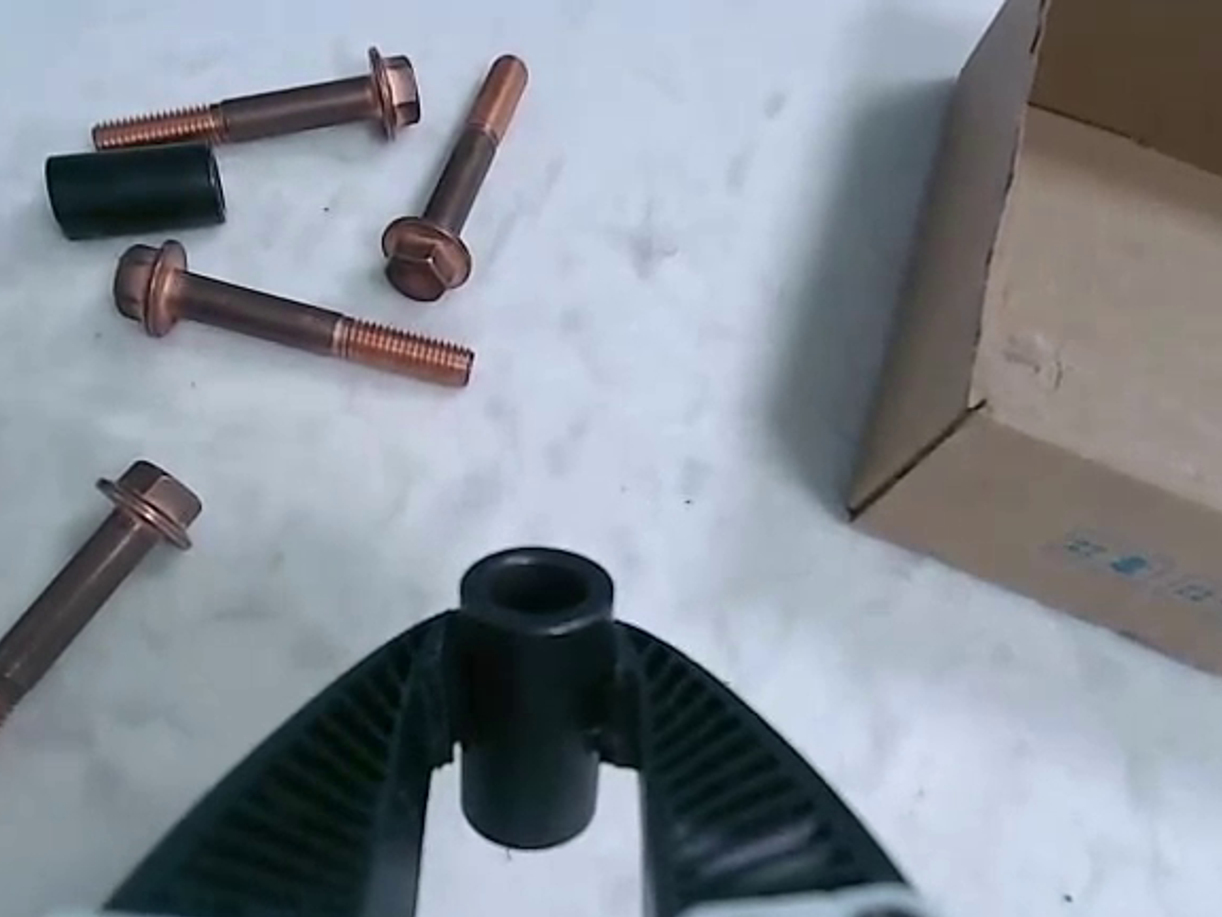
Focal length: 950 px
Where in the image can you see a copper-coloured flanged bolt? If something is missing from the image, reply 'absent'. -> (37, 650)
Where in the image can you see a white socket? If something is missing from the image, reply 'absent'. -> absent
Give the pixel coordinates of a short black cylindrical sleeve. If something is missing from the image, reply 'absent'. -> (535, 722)
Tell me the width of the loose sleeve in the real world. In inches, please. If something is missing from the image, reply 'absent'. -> 0.7in
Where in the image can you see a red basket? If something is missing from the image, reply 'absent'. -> absent
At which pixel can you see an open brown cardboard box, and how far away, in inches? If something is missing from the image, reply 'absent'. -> (1127, 317), 9.1in
